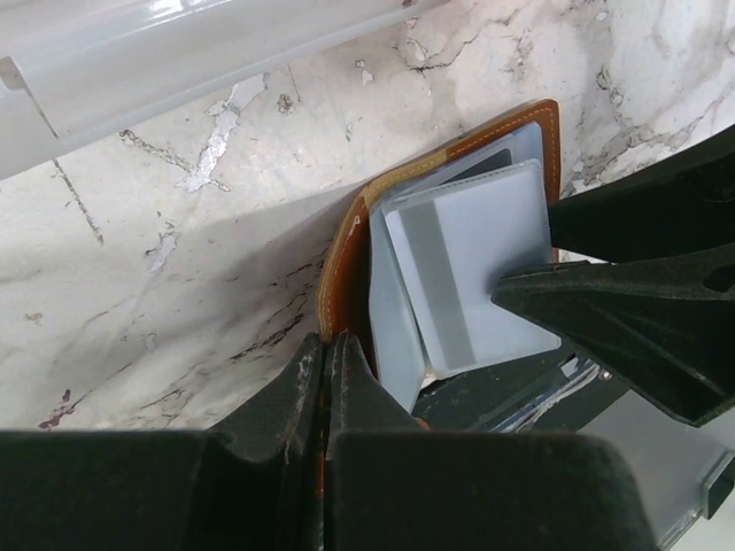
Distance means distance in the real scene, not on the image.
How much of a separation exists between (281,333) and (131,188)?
7.4 cm

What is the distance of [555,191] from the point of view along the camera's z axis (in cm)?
23.5

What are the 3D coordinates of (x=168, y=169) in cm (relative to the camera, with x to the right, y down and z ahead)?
(-5.6, -3.0, 13.9)

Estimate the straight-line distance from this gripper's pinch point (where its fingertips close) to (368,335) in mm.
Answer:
30

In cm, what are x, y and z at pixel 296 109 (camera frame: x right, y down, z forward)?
(-2.2, -5.2, 15.5)

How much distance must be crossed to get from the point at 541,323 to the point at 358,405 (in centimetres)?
12.1

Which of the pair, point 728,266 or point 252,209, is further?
point 252,209

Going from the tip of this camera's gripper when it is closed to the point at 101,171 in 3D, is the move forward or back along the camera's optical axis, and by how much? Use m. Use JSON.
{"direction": "back", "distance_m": 0.019}

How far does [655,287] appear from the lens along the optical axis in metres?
0.144

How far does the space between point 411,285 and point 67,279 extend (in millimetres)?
117

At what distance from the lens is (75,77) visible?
85mm

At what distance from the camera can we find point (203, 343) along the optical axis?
16.7cm

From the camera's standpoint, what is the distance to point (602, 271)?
0.526 ft

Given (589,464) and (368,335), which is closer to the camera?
(589,464)

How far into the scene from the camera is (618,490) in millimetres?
32

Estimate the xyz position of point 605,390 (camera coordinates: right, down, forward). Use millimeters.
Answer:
(179, 87, 374)

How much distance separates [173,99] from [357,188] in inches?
3.32

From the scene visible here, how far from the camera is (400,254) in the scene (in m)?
0.188

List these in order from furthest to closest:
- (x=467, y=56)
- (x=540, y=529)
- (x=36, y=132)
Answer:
(x=467, y=56)
(x=36, y=132)
(x=540, y=529)

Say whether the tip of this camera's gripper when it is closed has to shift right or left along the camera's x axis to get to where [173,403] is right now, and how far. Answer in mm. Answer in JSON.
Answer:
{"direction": "left", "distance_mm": 56}

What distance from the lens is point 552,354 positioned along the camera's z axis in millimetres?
312

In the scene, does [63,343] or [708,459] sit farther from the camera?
[708,459]

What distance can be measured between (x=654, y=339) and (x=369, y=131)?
0.383 feet

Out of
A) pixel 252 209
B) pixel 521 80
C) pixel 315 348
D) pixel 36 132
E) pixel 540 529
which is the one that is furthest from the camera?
pixel 521 80

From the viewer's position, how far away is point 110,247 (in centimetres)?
13.8

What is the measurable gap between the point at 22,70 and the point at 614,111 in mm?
255

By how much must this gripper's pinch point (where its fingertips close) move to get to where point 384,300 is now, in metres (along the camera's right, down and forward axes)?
(0.017, -0.011, 0.038)
